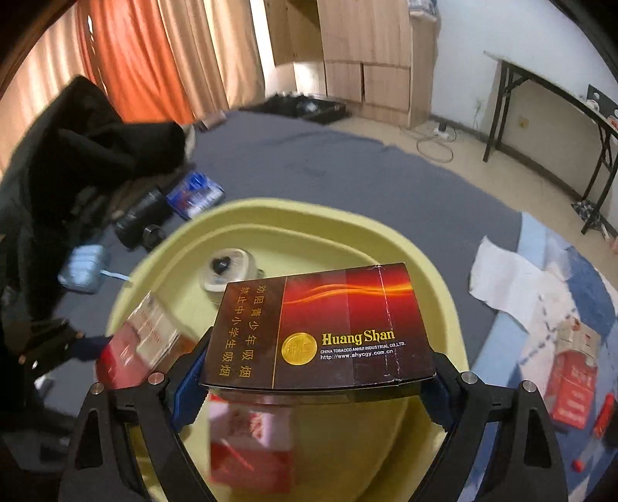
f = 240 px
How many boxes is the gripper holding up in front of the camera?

Just one box.

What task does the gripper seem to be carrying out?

It seems to be picking up or placing a Huang Shan cigarette box over a yellowish basin.

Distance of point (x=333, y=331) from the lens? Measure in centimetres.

8.6 centimetres

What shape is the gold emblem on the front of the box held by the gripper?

The gold emblem is round.

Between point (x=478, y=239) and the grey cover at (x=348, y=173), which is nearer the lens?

point (x=478, y=239)

